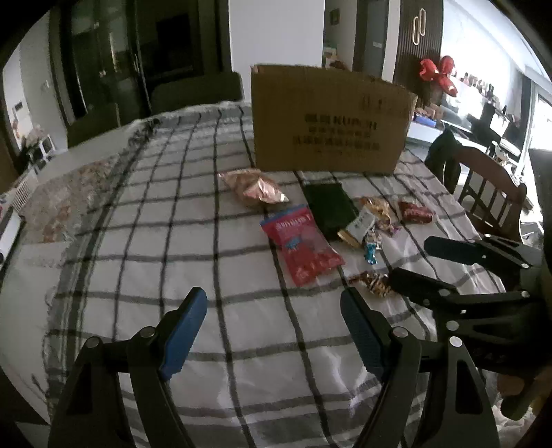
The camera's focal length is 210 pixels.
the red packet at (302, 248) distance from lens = 197 mm
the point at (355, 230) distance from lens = 210 mm
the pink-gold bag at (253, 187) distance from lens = 233 mm
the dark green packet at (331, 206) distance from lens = 251 mm
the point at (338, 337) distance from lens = 159 mm
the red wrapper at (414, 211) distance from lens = 236 mm
